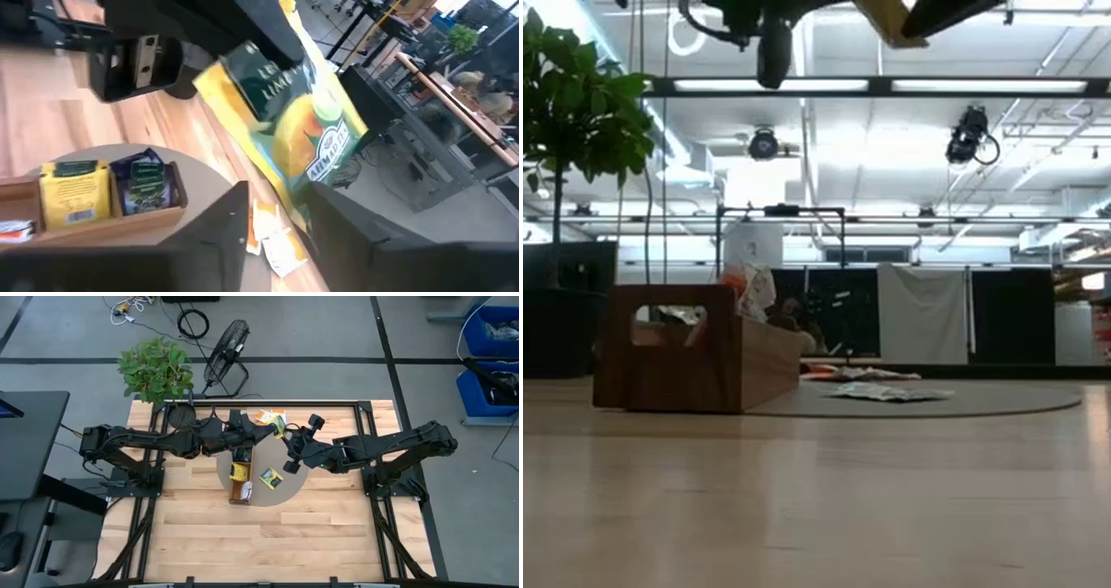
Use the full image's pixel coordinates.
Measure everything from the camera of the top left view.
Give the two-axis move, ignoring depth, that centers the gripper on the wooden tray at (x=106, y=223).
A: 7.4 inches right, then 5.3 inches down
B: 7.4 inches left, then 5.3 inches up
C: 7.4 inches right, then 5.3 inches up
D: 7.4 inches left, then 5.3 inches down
D: 7.4 inches left, then 5.3 inches down
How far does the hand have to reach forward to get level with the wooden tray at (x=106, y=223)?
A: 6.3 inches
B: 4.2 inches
A: 6.3 inches
